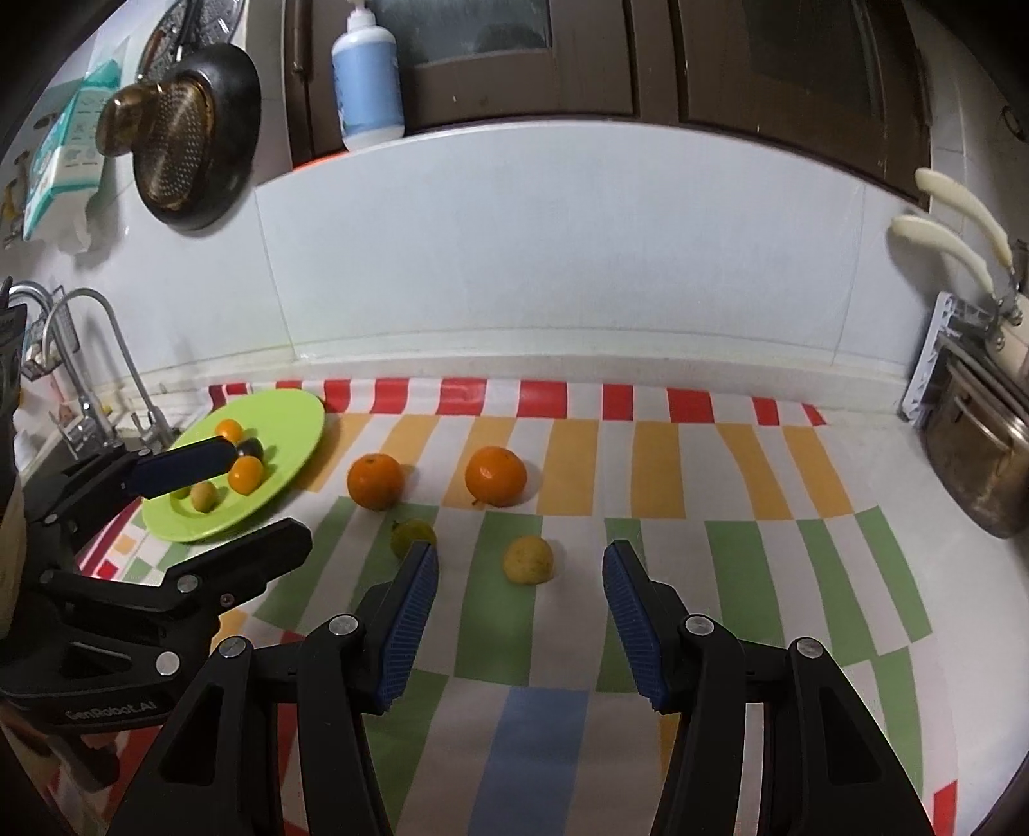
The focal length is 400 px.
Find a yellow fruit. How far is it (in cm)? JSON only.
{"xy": [527, 559], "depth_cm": 20.4}
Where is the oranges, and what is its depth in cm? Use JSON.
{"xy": [375, 480], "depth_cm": 25.2}
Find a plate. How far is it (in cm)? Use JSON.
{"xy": [283, 411], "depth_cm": 35.7}
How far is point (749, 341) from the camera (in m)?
0.321
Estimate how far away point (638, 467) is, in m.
0.285
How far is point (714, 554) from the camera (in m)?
0.217
